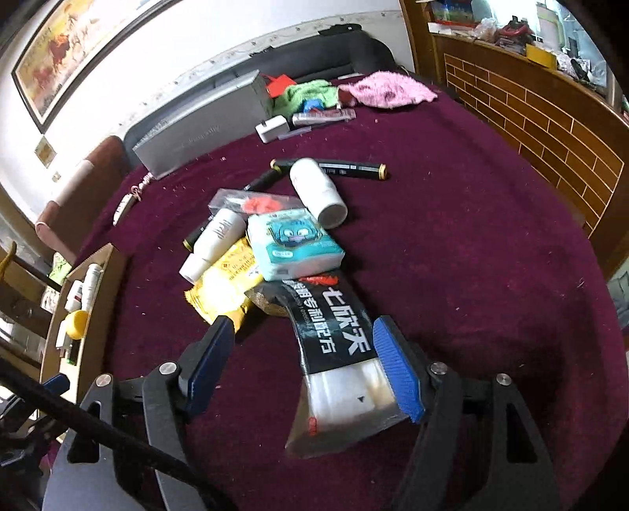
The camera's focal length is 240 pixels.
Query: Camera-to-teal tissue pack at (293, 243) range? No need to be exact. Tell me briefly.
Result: Depth: 7 in.
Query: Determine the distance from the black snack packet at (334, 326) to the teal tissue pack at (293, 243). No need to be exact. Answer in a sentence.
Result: They're about 3 in apart.
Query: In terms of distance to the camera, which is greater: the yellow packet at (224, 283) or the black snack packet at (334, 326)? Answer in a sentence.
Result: The yellow packet is farther.
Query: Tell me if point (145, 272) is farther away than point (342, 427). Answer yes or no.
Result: yes
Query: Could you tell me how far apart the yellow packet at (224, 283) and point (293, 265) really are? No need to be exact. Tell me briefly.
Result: Looks like 2 in.
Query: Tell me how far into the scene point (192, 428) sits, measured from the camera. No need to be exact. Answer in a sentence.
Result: Its depth is about 6 in.
